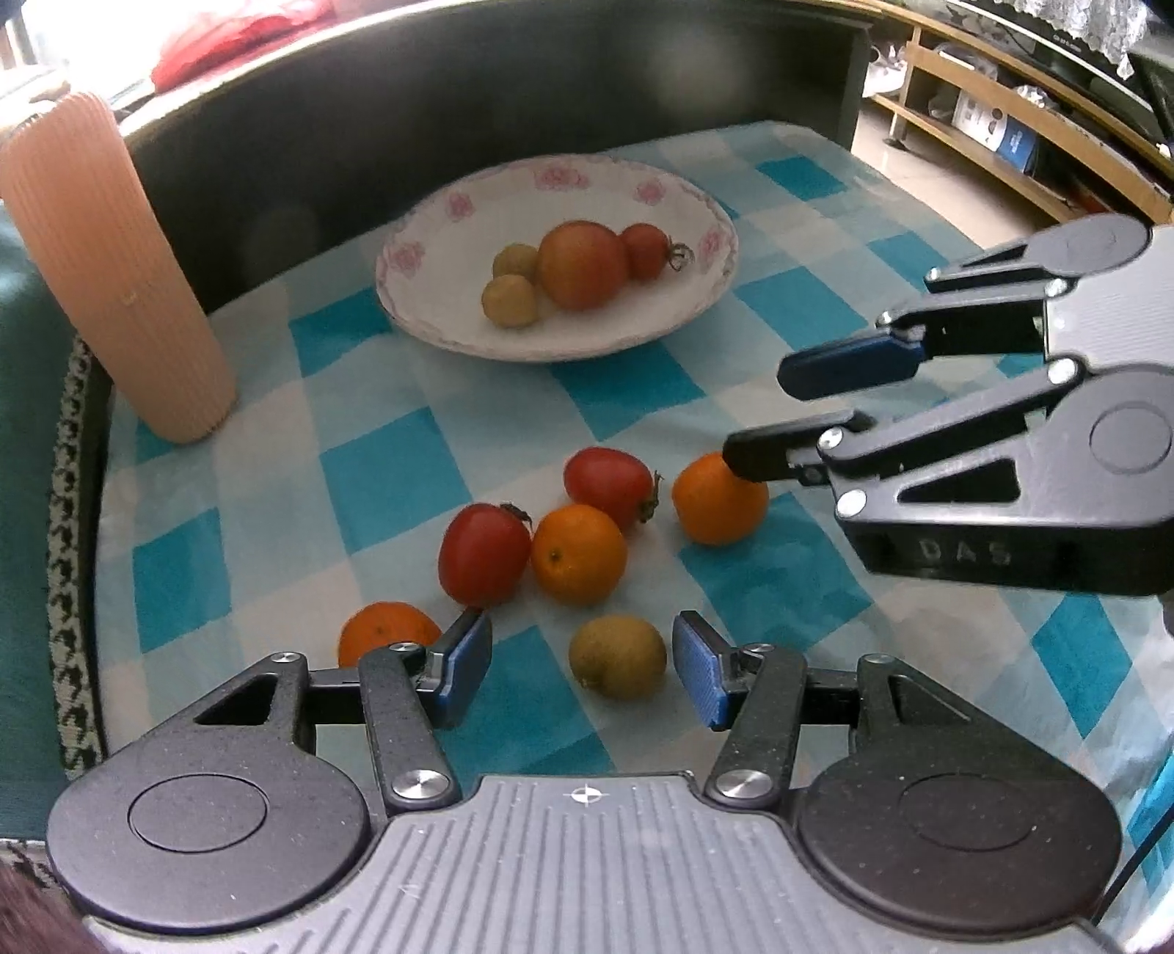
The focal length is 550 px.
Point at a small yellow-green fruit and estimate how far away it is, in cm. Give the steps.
Position in the image: (618, 654)
Edge pixels: (617, 614), (617, 700)
Apparent size = 700 − 614 = 86 px
Actual size ≈ 2.7 cm
Distance = focal length × actual size ÷ apparent size = 550 × 2.7 ÷ 86 = 17.3 cm
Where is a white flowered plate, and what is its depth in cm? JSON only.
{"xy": [434, 243], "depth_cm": 27.6}
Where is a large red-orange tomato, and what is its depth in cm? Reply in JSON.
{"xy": [580, 265], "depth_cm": 23.0}
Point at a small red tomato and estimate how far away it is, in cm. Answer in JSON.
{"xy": [646, 251], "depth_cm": 25.0}
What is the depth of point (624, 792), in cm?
6.1
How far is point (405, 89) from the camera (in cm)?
23.8
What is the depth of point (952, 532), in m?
0.085
